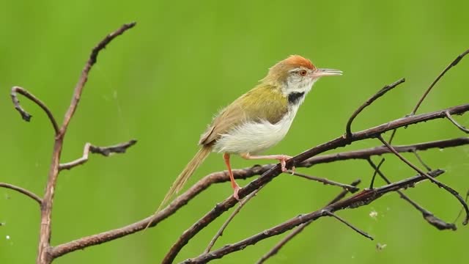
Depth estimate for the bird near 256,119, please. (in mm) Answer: 569 mm
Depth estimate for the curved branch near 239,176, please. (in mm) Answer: 510 mm
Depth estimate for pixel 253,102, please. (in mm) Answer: 584 mm
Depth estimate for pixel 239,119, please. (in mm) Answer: 564 mm
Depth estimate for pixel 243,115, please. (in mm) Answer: 567 mm
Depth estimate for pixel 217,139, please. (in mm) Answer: 562 mm
